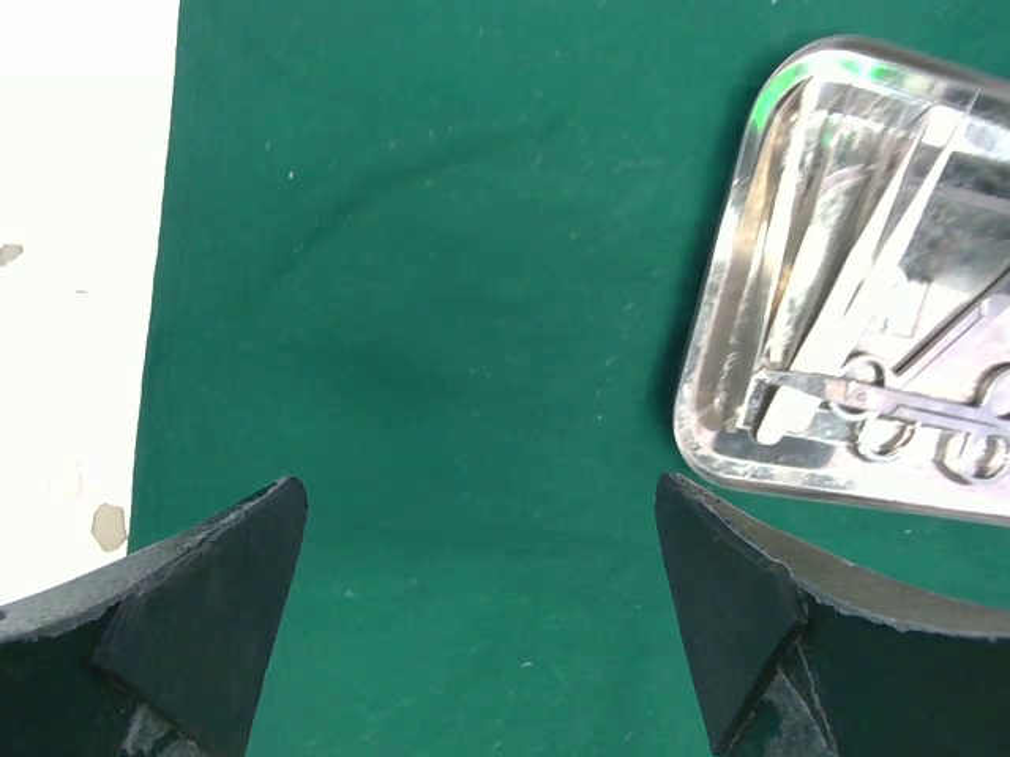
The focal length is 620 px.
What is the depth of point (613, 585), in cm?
25.4
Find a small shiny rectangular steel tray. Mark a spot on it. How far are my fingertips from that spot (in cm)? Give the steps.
Where the fingertips would meet: at (481, 485), depth: about 14.8 cm
Small shiny rectangular steel tray: at (860, 119), depth: about 21.9 cm
Ahead = object depth - fingertip depth = 21.9 - 14.8 = 7.1 cm
Right of the fingertips: about 13.3 cm
Down from the fingertips: about -12.0 cm
Distance = sqrt(ahead^2 + right^2 + down^2) = sqrt(7.1^2 + 13.3^2 + (-12.0)^2) = 19.3 cm
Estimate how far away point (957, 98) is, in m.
0.22
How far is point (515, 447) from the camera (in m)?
0.23
